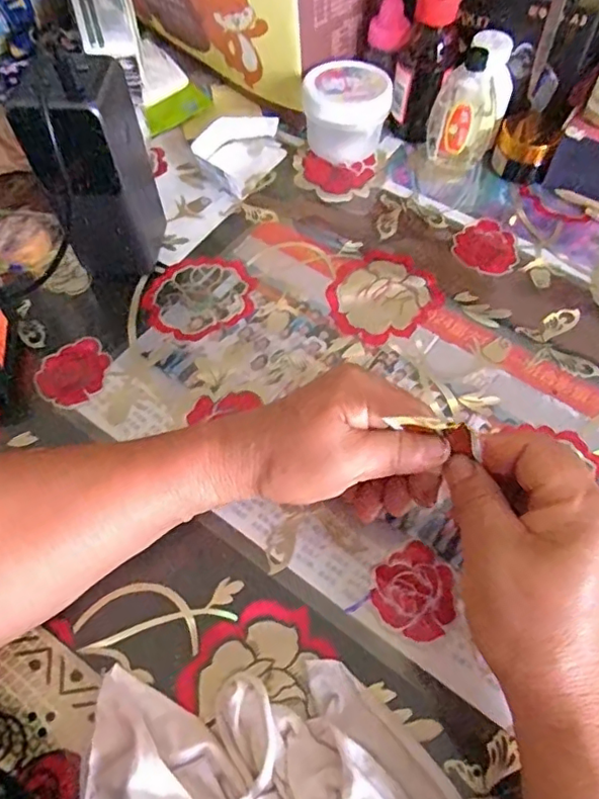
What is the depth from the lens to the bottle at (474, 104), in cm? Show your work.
Edge pixels: (504, 31), (442, 174)
Actual size across the line of sight ≈ 11.7 cm
Size in pixels = √((504 − 442)² + (174 − 31)²) = 156 px
Focal length ≈ 570 px
Depth = focal length × actual size / size in pixels = 570 × 11.7 / 156 = 42.8 cm
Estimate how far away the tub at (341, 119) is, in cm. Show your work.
Edge pixels: (347, 60), (347, 165)
Actual size across the line of sight ≈ 8.4 cm
Size in pixels = 165 − 60 = 105 px
Depth = focal length × actual size / size in pixels = 570 × 8.4 / 105 = 45.6 cm
